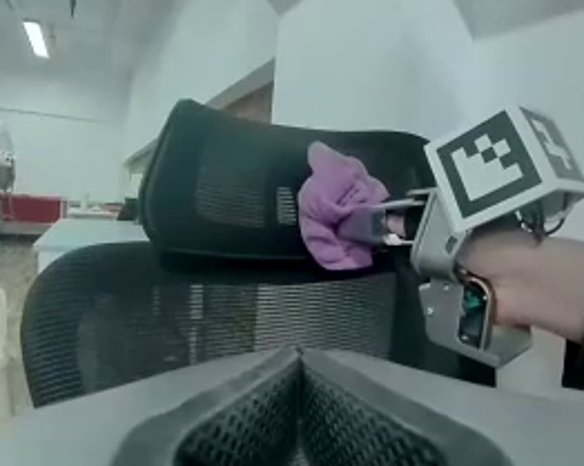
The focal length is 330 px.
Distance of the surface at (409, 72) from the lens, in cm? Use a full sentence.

Relative to the camera, the surface at (409, 72) sits at a depth of 45.2 cm.

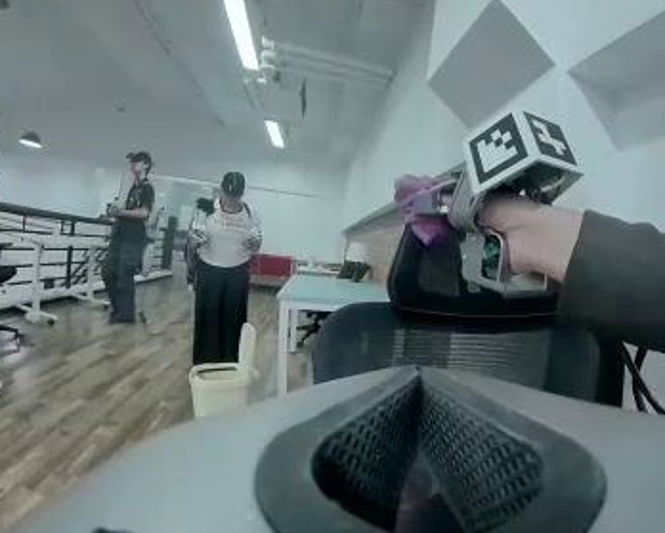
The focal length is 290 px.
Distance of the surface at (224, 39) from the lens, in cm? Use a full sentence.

Relative to the camera, the surface at (224, 39) sits at a depth of 288.7 cm.

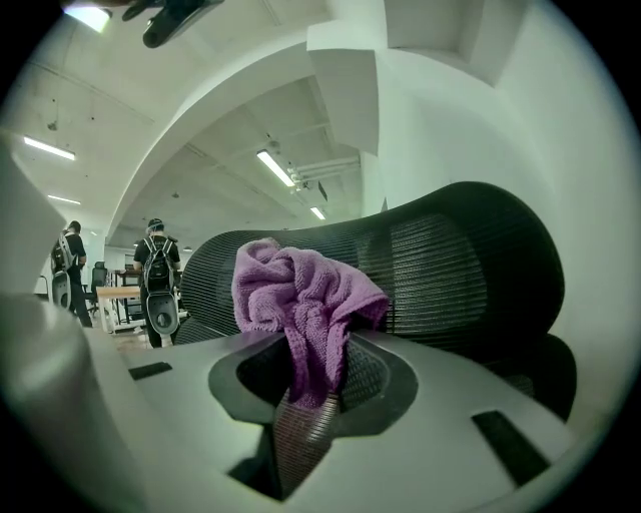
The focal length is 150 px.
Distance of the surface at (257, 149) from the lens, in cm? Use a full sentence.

Relative to the camera, the surface at (257, 149) sits at a depth of 234.5 cm.

